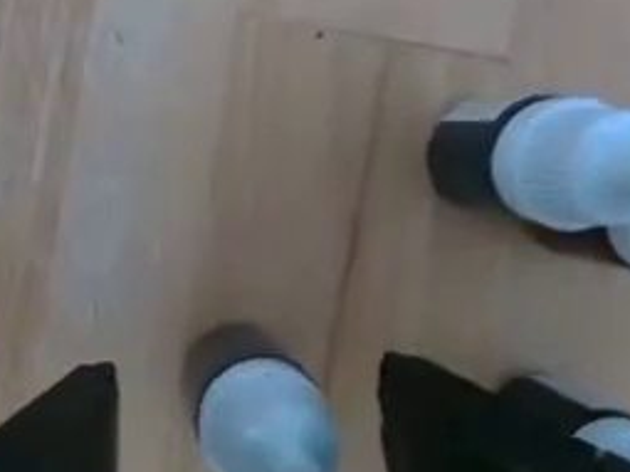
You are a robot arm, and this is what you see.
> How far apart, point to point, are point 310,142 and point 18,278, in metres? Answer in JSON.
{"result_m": 0.05}
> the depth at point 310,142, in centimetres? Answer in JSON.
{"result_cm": 14}
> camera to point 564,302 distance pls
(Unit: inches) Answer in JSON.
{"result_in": 6}
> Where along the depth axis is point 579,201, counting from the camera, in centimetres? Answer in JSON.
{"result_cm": 11}
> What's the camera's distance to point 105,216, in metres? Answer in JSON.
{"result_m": 0.13}
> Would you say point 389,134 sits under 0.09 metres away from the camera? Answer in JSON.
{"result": false}
